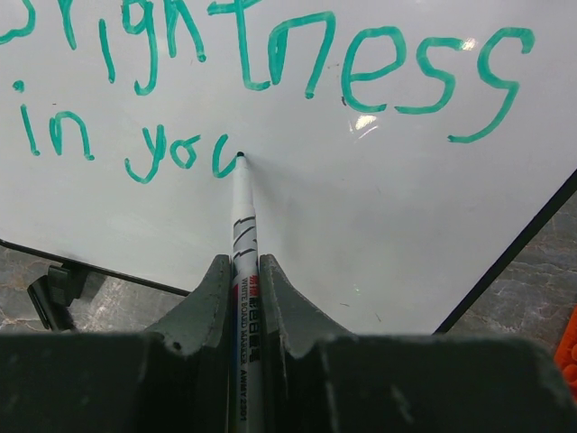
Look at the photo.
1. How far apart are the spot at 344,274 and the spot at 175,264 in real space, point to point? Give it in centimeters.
10
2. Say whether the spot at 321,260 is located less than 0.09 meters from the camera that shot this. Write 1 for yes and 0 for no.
0
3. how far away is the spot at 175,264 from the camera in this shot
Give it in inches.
9
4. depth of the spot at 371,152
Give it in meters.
0.17
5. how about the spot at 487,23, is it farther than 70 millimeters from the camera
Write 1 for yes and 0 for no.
1
